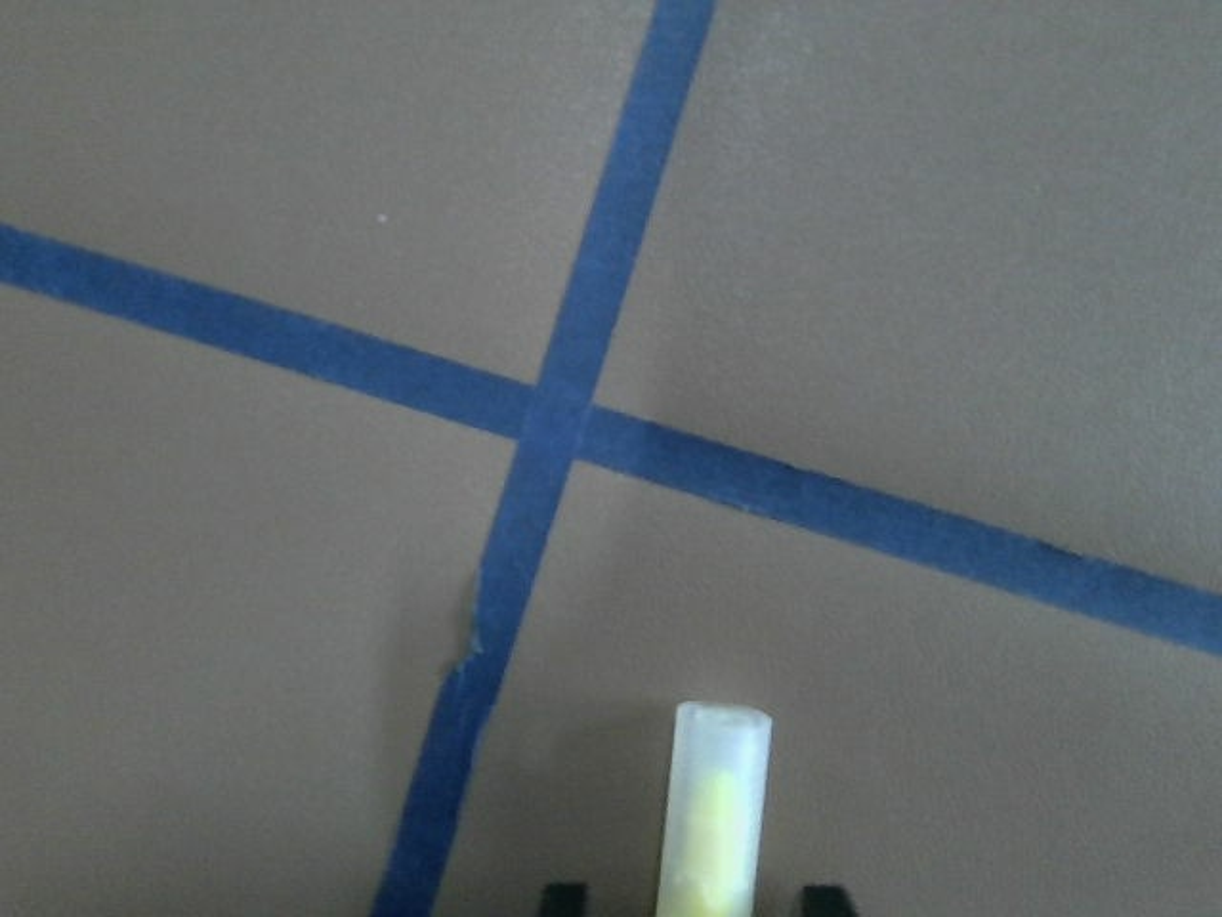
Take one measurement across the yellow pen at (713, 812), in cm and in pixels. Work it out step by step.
Actual size ≈ 1.6 cm
Edge pixels: (666, 808), (761, 817)
Apparent size = √((761 - 666)² + (817 - 808)²) = 95 px
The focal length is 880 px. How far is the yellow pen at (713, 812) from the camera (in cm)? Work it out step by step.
Depth = focal length · actual size / apparent size = 880 · 1.6 / 95 = 14.8 cm
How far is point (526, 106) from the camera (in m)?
0.156
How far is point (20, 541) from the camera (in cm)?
15.8
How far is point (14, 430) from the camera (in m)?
0.158
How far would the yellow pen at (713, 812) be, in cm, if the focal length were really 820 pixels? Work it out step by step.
Depth = focal length · actual size / apparent size = 820 · 1.6 / 95 = 13.8 cm
